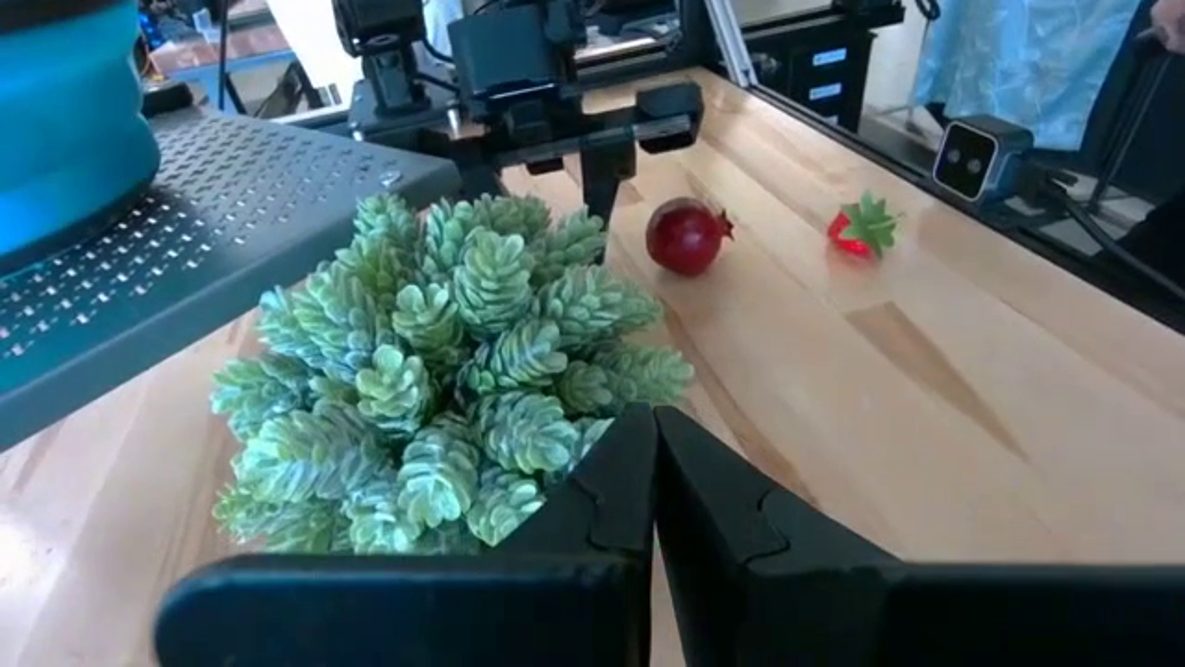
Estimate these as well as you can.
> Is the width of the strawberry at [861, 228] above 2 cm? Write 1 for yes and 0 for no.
1
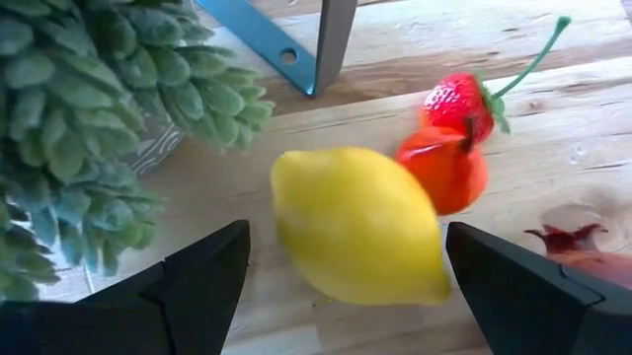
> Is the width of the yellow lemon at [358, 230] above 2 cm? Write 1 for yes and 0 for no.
1
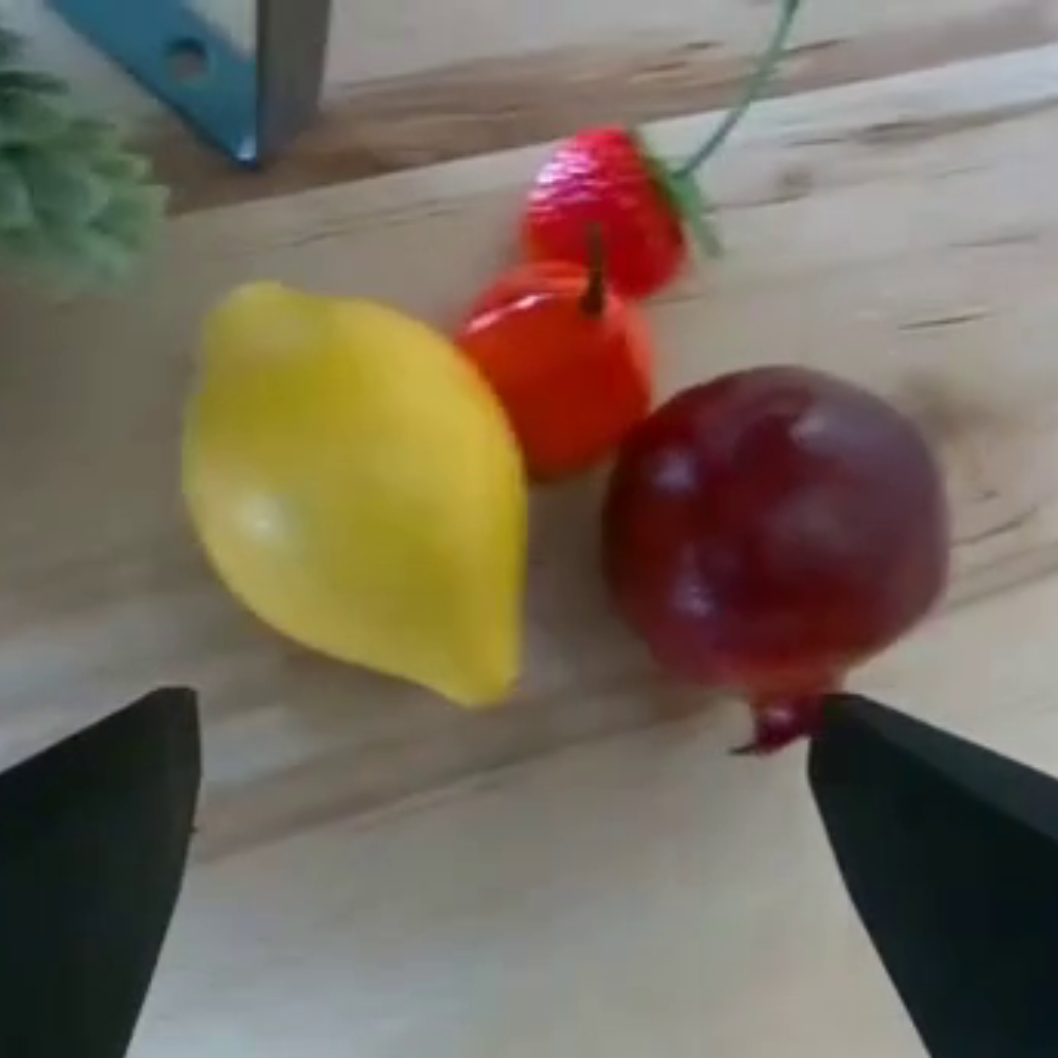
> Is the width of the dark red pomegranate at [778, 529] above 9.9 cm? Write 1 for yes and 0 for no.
0
